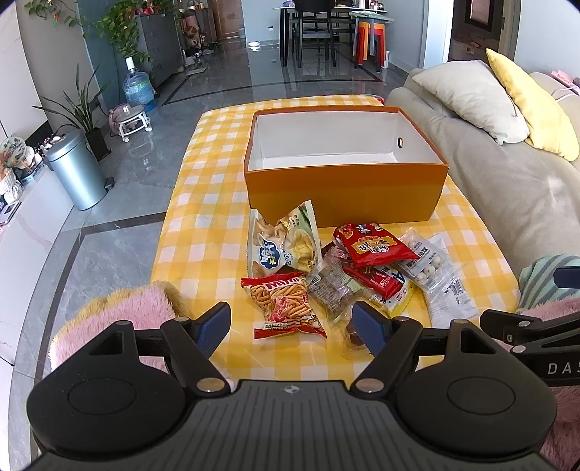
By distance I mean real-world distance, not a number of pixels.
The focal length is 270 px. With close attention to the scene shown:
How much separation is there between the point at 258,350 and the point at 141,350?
22.9cm

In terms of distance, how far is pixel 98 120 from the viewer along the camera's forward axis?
168.5cm

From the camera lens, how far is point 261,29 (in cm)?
347.5

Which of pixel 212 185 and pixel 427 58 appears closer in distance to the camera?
pixel 212 185

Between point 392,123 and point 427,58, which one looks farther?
point 427,58

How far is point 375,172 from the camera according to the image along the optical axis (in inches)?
13.22

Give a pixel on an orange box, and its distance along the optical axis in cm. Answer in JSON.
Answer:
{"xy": [344, 198], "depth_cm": 36.9}

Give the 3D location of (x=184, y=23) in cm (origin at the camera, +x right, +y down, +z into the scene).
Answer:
(-192.2, -392.6, 337.1)

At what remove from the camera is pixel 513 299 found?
30.4cm

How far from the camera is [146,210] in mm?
1084

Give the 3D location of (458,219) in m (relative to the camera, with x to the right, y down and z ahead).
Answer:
(0.291, -0.040, 0.407)

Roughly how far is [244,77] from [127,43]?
1.29 meters

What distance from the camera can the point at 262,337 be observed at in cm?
27.7

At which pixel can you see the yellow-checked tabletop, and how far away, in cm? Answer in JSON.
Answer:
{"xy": [203, 232], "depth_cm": 41.7}

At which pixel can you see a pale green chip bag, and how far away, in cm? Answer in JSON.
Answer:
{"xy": [283, 243], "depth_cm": 31.8}

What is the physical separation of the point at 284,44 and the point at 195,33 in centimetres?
237.0

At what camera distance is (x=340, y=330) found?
305mm

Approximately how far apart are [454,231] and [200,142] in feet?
1.97

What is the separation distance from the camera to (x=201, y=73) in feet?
8.88

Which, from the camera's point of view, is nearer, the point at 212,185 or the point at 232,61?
the point at 212,185

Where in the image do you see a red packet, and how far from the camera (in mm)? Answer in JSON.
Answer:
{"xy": [370, 245], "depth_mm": 339}
